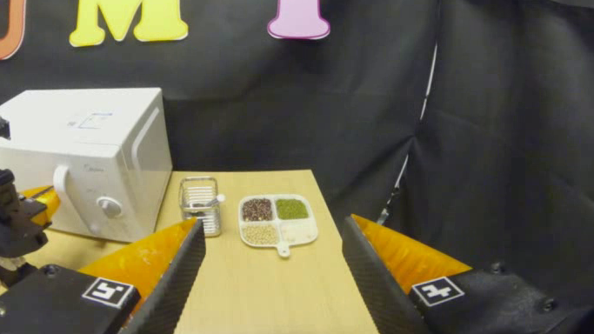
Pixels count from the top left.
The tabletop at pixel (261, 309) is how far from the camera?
40.9 cm
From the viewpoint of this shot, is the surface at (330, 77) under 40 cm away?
No
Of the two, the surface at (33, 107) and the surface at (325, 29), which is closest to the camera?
The surface at (33, 107)
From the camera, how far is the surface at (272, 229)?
55.6 cm
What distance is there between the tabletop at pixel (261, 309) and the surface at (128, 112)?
46.8 cm
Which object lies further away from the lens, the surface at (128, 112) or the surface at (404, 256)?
The surface at (128, 112)
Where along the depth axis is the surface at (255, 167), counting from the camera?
88.4 cm
